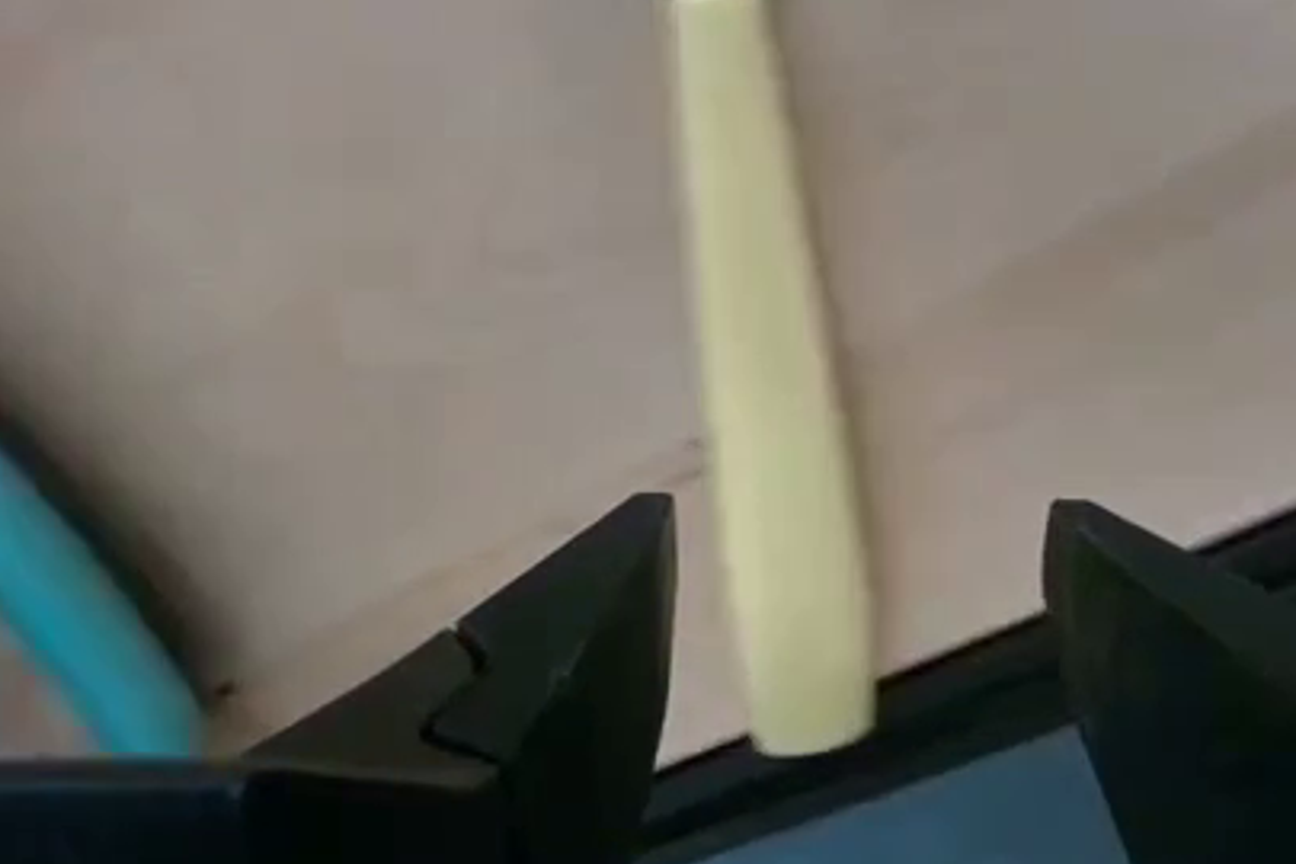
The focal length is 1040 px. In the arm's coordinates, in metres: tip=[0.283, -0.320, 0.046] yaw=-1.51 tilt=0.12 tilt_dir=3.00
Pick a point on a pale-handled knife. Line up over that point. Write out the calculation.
Pale-handled knife: pixel (769, 356)
Going straight down, the gripper lands at: (842, 421)
Offset right in the picture ~ -0.009 m
Offset up in the picture ~ 0.011 m
Picture right, in the arm's axes = (cos(yaw), sin(yaw)) = (cos(-1.51), sin(-1.51)) = (0.061, -0.998)
Picture up, in the arm's axes = (-sin(yaw), cos(yaw)) = (0.998, 0.061)
Move = offset right * picture right + offset up * picture up = -0.009 * (0.061, -0.998) + 0.011 * (0.998, 0.061) = (0.010, 0.010) m
New position = tip + move = (0.283, -0.320) + (0.010, 0.010) = (0.293, -0.310) m
Length of the move = sqrt(0.010**2 + 0.010**2) = 0.014 m
Lined up before moving (within 0.02 m)? 0.014 < 0.02, so yes
